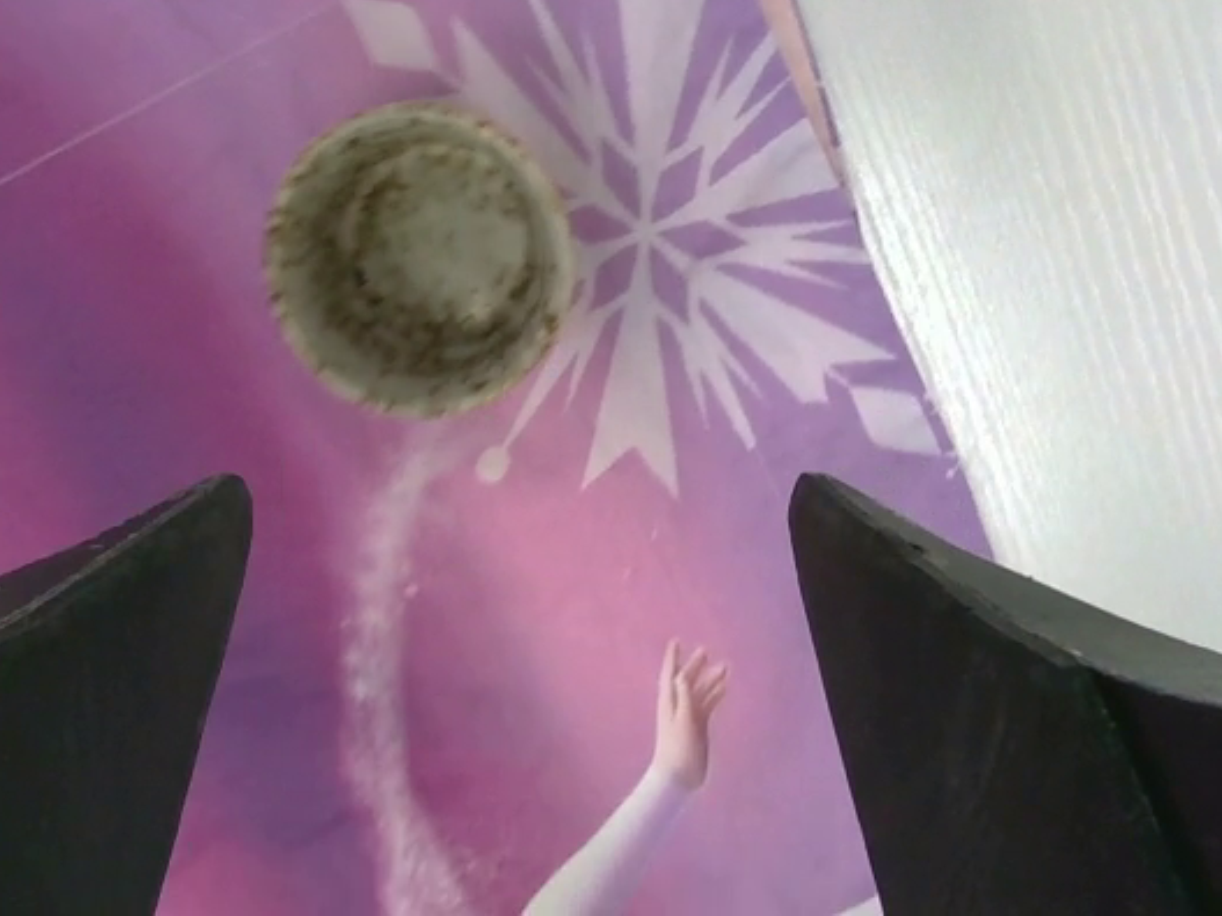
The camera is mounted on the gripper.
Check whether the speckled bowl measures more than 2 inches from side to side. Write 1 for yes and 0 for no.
1

